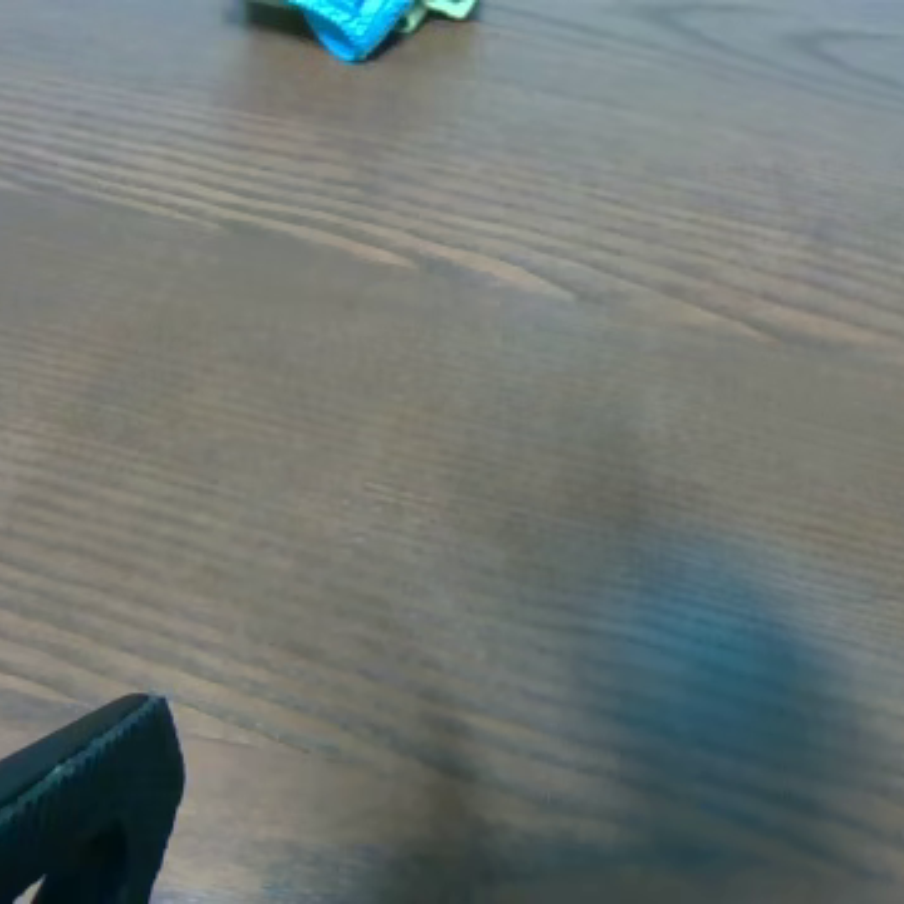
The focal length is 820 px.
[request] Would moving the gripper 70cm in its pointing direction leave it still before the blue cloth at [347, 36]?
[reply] no
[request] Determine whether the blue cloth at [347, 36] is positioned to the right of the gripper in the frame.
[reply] no
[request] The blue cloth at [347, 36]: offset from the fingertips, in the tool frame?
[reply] left by 9.2cm; up by 8.1cm; forward by 34.9cm
